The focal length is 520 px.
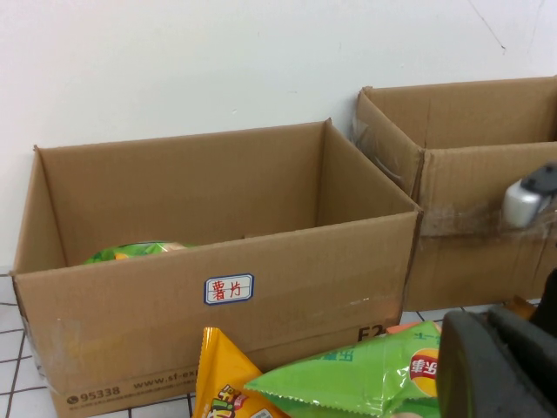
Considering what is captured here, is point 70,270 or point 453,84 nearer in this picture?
point 70,270

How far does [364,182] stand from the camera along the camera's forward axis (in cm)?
52.2

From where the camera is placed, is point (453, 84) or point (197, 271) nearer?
point (197, 271)

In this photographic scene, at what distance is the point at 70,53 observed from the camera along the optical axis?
50.5 centimetres

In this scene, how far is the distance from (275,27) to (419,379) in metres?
0.382

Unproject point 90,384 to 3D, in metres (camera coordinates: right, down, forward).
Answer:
(-0.144, 0.131, 0.413)

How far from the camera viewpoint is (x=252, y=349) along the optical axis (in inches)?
17.51

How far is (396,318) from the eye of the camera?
0.492 meters

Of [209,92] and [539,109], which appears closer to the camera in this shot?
[209,92]

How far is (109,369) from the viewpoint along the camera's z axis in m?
0.410

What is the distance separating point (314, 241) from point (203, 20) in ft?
0.859

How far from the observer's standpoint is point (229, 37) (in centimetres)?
53.7

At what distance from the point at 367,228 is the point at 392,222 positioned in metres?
0.023

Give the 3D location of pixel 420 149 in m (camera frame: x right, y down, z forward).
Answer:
(0.127, -0.058, 0.459)

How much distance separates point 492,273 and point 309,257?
23.0cm

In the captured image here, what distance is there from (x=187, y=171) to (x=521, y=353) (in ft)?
1.649

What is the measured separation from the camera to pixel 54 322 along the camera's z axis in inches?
14.51

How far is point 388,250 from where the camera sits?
0.442 m

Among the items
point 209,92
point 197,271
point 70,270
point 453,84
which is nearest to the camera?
point 70,270

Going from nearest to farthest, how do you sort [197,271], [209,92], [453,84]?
[197,271], [209,92], [453,84]

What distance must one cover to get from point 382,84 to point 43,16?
36.0 cm

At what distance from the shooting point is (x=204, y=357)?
372mm

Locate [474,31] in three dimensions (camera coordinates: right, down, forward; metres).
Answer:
(0.229, -0.212, 0.609)
